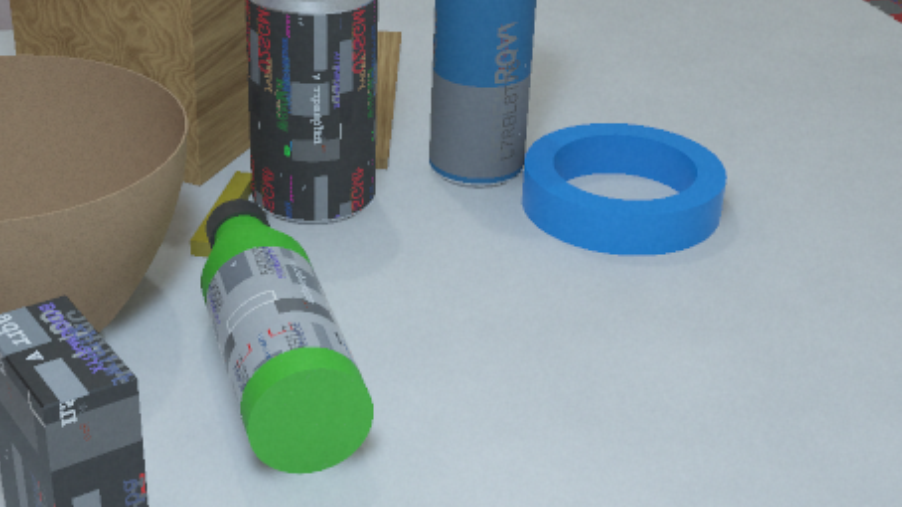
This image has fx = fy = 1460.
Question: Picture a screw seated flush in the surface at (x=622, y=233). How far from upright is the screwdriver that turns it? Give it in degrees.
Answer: 90

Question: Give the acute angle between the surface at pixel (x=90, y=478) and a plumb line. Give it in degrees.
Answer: 0

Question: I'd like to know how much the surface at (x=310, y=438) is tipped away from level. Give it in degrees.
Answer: 90

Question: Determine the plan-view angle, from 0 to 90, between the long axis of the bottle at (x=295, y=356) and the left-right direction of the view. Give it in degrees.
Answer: 72

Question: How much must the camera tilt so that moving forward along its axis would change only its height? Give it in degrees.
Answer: 60

